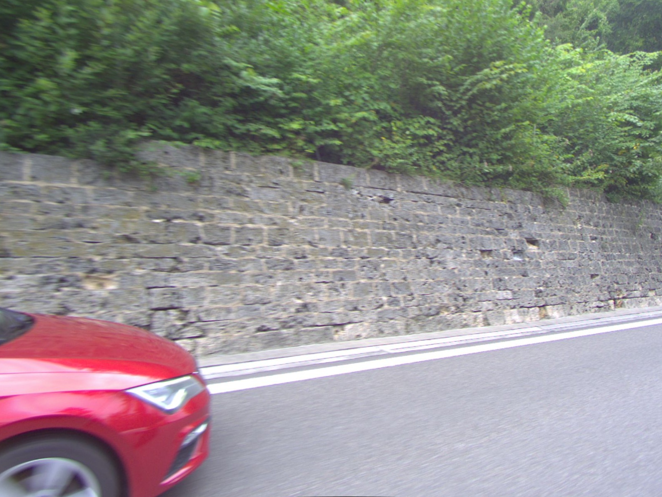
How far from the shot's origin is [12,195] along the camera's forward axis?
4.88m

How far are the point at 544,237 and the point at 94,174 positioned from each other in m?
9.21

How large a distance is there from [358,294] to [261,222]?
1906mm

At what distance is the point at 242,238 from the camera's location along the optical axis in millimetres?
5947

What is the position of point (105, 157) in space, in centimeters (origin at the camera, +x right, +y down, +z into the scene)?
(-285, -111, 532)

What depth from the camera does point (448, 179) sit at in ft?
27.4

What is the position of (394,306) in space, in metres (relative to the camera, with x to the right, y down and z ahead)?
(1.10, 0.97, 6.98)

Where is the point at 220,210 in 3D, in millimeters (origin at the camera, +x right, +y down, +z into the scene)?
(-1579, -525, 5915)

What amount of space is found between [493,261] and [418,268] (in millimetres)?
2106

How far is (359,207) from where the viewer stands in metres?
7.03

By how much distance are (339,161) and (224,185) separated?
2.38 metres

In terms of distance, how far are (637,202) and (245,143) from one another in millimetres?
12454

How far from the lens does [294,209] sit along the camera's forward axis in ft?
21.2

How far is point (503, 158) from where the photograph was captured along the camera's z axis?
9388mm

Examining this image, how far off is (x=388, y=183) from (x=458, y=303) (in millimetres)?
2572

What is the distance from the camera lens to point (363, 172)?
7.34 metres

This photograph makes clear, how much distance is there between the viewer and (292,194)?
6554 mm

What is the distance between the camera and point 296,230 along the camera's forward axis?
253 inches

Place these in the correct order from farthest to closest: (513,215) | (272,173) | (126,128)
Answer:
(513,215) → (272,173) → (126,128)

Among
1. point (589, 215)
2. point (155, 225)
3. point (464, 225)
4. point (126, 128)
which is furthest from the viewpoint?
point (589, 215)

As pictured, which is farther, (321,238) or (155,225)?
(321,238)

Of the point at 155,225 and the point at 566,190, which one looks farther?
the point at 566,190

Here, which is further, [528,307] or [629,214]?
[629,214]
